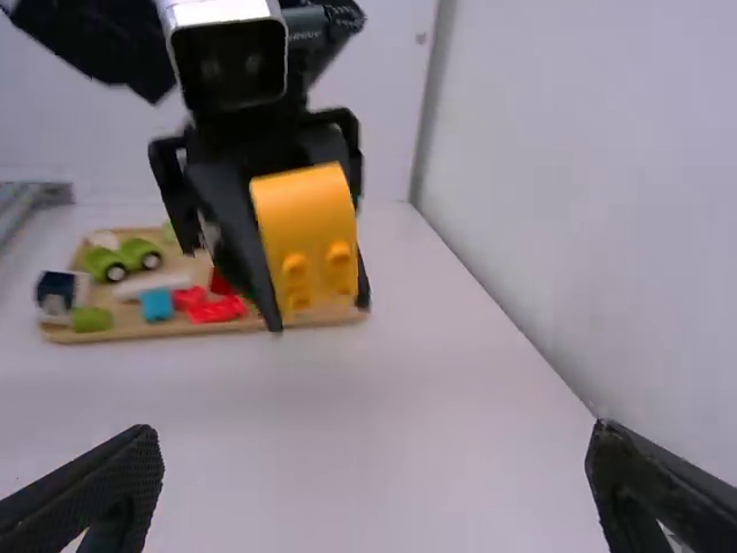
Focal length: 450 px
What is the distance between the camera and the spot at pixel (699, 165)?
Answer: About 15.0 inches.
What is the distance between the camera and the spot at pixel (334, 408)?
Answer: About 17.7 inches.
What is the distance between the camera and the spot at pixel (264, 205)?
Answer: About 5.9 inches.
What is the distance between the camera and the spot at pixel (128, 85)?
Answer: About 9.5 inches.
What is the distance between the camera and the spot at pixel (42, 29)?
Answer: About 8.7 inches.
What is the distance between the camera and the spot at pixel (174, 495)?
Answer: About 14.0 inches.
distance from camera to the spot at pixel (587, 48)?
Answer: About 19.4 inches.
